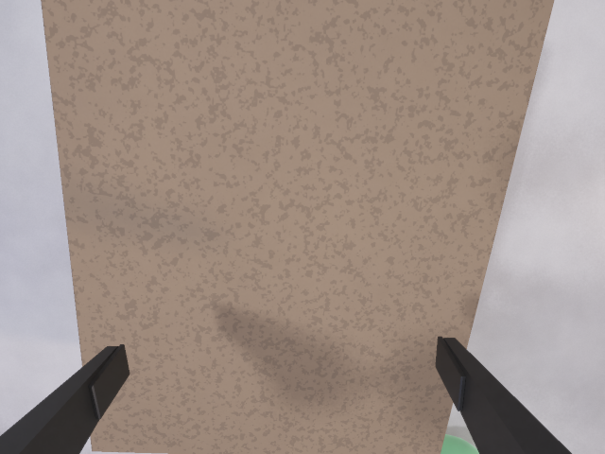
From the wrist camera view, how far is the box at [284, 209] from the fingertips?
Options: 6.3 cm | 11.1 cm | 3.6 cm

6.3 cm

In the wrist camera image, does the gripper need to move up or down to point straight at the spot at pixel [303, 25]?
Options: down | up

up

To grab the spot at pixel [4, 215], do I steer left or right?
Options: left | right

left

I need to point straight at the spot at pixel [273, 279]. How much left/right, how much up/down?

0.6 cm to the left, 0.3 cm up.

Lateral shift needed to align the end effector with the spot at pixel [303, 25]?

0.7 cm to the right.

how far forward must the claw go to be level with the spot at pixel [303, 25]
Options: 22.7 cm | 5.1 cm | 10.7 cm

5.1 cm

